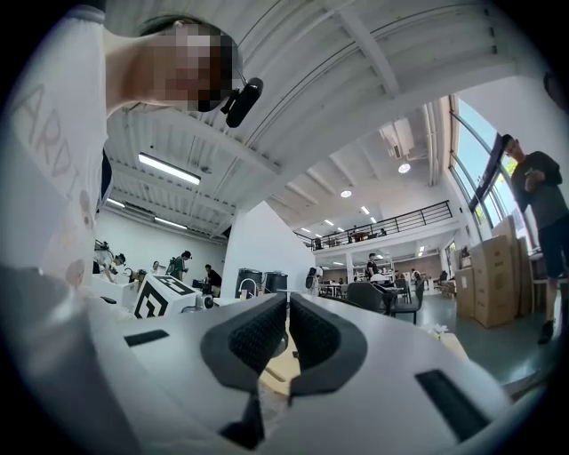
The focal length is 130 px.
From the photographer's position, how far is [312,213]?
7.386m

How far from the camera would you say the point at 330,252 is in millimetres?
7026

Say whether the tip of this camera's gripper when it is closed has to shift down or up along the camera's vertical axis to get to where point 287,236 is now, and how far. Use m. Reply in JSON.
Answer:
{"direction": "down", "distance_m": 0.328}

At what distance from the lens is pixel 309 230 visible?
26.827 feet

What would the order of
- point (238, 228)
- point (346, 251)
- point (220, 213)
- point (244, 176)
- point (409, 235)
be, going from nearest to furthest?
point (244, 176) < point (238, 228) < point (220, 213) < point (409, 235) < point (346, 251)

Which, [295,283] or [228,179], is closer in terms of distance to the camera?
[228,179]

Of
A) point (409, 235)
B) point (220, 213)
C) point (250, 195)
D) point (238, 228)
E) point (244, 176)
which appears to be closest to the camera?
point (244, 176)

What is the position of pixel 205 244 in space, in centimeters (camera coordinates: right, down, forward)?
(-316.2, 71.3, 483.2)

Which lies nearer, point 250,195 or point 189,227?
point 250,195

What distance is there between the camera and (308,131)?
5.064 ft

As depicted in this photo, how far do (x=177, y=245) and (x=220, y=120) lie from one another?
15.342 feet

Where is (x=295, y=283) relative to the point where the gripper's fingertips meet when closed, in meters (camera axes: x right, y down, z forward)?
(0.375, 2.106, 4.727)

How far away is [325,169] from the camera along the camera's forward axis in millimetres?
5068

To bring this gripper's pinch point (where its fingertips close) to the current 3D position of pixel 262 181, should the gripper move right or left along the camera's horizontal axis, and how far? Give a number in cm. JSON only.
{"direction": "left", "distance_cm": 42.5}

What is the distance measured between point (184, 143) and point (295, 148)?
1.796m

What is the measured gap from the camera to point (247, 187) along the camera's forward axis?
2.701 m

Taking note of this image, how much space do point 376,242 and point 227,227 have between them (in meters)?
6.279

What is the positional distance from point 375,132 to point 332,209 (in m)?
4.108

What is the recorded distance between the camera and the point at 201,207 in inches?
138.07

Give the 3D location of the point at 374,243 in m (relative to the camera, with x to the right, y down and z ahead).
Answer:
(4.126, 0.755, 5.557)

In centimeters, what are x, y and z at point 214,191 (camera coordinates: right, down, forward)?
(-164.3, -81.8, 284.1)

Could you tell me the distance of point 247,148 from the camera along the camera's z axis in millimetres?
1799

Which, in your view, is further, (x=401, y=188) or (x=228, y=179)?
(x=401, y=188)

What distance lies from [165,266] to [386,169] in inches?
366.65

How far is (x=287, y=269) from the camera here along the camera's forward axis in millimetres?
4668

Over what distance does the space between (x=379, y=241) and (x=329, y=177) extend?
369.1 cm

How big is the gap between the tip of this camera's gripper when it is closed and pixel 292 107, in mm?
1867
